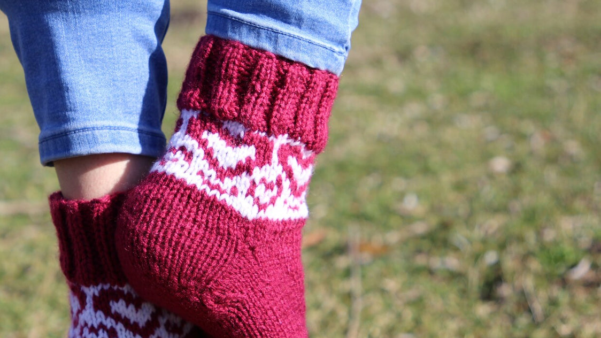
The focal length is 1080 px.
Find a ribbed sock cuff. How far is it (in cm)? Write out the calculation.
Pixel: (260, 91)
Endpoints: (187, 67), (328, 113)
Size in pixels = √((328 − 187)² + (113 − 67)²) = 148 px
Physical size ≈ 9.6 cm
Distance from the camera = focal length × physical size ÷ size in pixels = 1080 × 9.6 ÷ 148 = 70.1 cm
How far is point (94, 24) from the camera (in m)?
0.70
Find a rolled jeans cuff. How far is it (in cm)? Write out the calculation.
Pixel: (277, 41)
Endpoints: (208, 17), (345, 61)
Size in pixels = √((345 − 208)² + (61 − 17)²) = 144 px
Physical size ≈ 9.2 cm
Distance from the camera = focal length × physical size ÷ size in pixels = 1080 × 9.2 ÷ 144 = 69.0 cm
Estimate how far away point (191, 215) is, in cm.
70.9
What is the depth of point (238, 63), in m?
0.69
